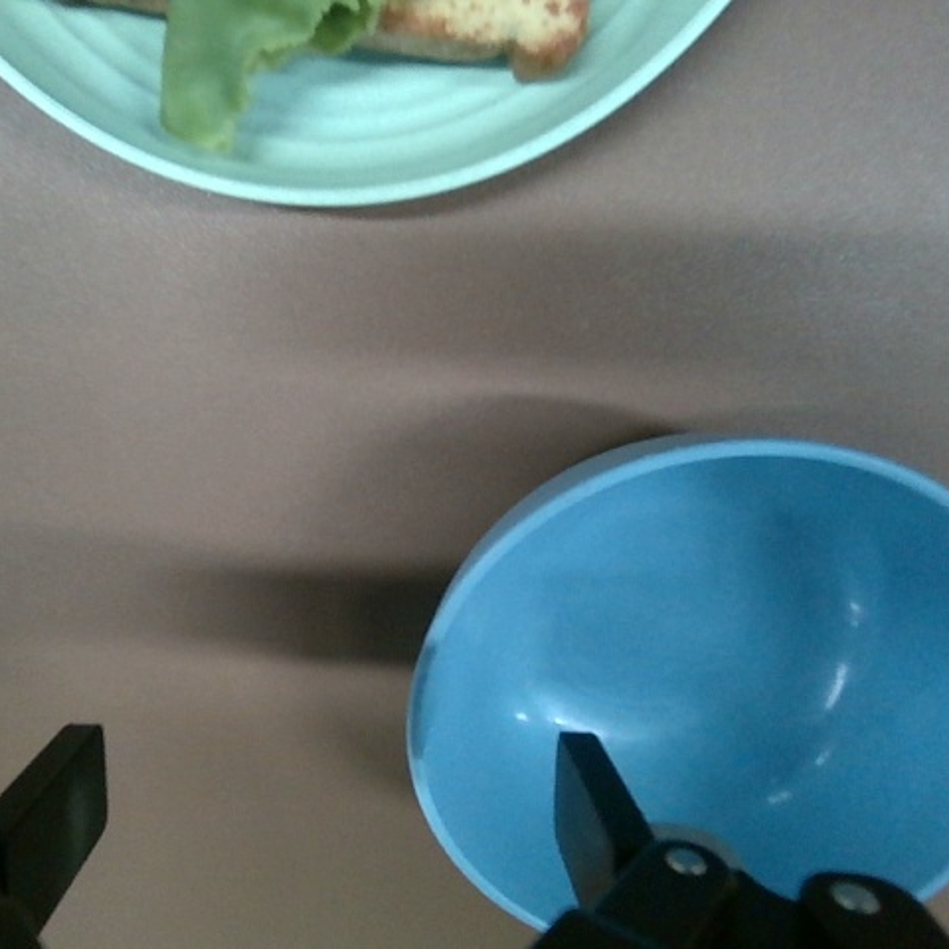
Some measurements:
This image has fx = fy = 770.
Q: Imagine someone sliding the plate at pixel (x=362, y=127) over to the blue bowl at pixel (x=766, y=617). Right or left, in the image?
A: right
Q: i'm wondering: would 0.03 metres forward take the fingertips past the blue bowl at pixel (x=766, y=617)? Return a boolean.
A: false
